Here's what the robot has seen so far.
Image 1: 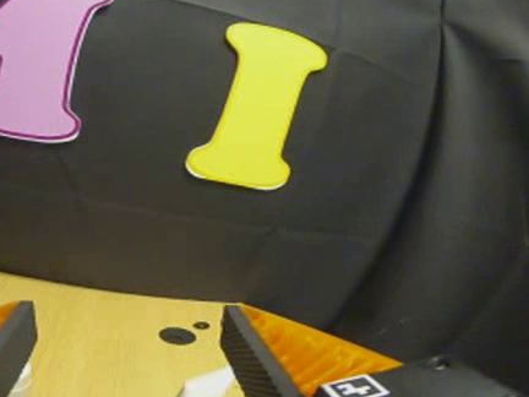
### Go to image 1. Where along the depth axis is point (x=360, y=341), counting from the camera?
roughly 75.4 cm

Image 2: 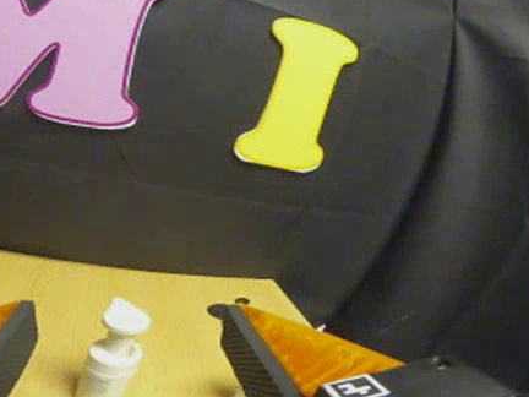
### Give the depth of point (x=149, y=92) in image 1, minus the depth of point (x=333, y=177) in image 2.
-20.9 cm

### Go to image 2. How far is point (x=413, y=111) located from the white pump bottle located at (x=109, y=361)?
roughly 71.6 cm

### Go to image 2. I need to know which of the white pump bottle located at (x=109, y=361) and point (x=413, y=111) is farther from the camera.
point (x=413, y=111)

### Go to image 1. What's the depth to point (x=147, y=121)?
roughly 50.1 cm

